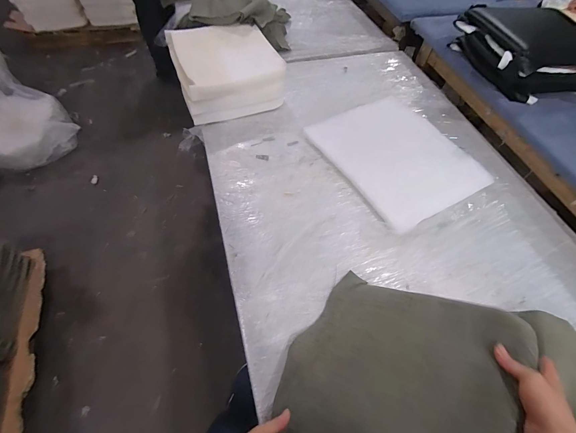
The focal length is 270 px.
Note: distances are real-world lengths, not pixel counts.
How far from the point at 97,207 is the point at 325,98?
4.841 ft

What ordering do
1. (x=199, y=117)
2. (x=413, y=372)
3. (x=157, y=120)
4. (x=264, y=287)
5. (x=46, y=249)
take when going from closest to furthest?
(x=413, y=372), (x=264, y=287), (x=199, y=117), (x=46, y=249), (x=157, y=120)

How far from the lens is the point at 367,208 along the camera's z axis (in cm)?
95.5

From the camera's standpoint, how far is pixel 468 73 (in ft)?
4.169

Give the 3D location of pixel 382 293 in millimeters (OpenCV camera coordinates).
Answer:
(248, 201, 703)

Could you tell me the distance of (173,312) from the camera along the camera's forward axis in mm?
1434

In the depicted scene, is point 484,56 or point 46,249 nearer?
point 484,56

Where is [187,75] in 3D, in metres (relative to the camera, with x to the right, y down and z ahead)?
(-0.396, -0.553, 1.055)

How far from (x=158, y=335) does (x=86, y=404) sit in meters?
0.356

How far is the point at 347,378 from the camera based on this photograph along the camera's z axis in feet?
1.755

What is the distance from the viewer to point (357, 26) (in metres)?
1.634

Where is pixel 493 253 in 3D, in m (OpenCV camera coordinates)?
(0.688, 0.125, 0.895)

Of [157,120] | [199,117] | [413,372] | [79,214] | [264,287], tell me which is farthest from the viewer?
[157,120]

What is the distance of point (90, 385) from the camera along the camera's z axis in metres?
1.181

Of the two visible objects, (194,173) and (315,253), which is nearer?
(315,253)

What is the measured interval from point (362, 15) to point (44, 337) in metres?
2.474

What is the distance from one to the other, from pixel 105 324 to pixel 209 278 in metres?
0.529

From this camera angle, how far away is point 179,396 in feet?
4.008

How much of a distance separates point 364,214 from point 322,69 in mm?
888

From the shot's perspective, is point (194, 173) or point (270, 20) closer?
point (270, 20)

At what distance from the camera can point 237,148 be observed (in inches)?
42.55

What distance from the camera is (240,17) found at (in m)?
1.203

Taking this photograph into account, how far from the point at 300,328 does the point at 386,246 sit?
381 millimetres
